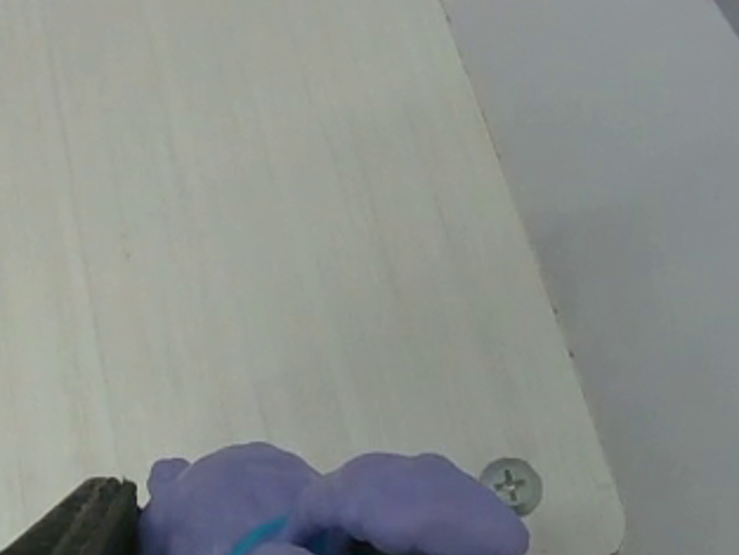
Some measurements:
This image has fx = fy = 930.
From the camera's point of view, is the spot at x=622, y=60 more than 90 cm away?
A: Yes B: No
B: No
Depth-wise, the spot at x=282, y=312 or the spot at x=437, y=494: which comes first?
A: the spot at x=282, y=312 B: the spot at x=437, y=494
B: the spot at x=437, y=494
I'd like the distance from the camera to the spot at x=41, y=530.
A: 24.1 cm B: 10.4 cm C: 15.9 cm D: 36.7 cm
B: 10.4 cm
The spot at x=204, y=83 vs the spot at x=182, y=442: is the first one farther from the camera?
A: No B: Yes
B: Yes
